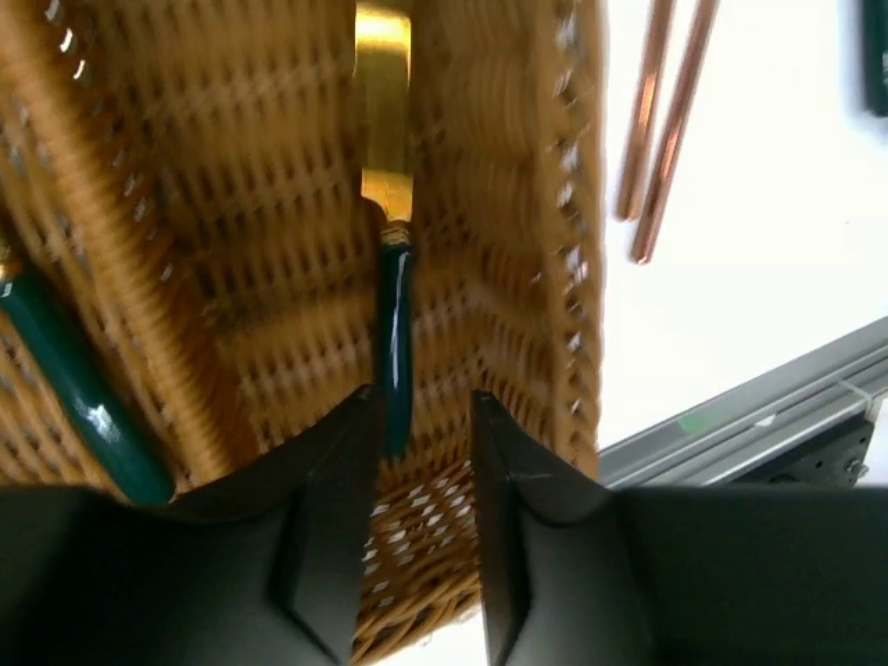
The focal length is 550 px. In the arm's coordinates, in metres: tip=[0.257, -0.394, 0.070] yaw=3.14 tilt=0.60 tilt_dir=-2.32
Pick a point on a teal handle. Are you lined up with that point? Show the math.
Teal handle: pixel (118, 440)
Going straight down, the gripper lands at: (382, 346)
Error right in the image ≈ -0.080 m
Error up in the image ≈ -0.015 m
Image right, in the arm's axes = (cos(yaw), sin(yaw)) = (cos(3.14), sin(3.14)) = (-1.000, 0.002)
Image up, in the arm's axes = (-sin(yaw), cos(yaw)) = (-0.002, -1.000)
Move = error right · image right + error up · image up = -0.080 · (-1.000, 0.002) + (-0.015) · (-0.002, -1.000) = (0.080, 0.015) m
New position = tip + move = (0.257, -0.394) + (0.080, 0.015) = (0.337, -0.379) m
Distance to move = √(0.080² + 0.015²) = 0.081 m
Lined up (within 0.02 m)? 0.081 ≥ 0.02, so no
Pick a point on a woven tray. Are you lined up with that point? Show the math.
Woven tray: pixel (181, 169)
Going straight down, the gripper lands at: (382, 346)
Error right in the image ≈ -0.049 m
Error up in the image ≈ 0.058 m
Image right, in the arm's axes = (cos(yaw), sin(yaw)) = (cos(3.14), sin(3.14)) = (-1.000, 0.002)
Image up, in the arm's axes = (-sin(yaw), cos(yaw)) = (-0.002, -1.000)
Move = error right · image right + error up · image up = -0.049 · (-1.000, 0.002) + 0.058 · (-0.002, -1.000) = (0.049, -0.058) m
New position = tip + move = (0.257, -0.394) + (0.049, -0.058) = (0.306, -0.452) m
Distance to move = √(0.049² + (-0.058)²) = 0.076 m
Lined up (within 0.02 m)? 0.076 ≥ 0.02, so no
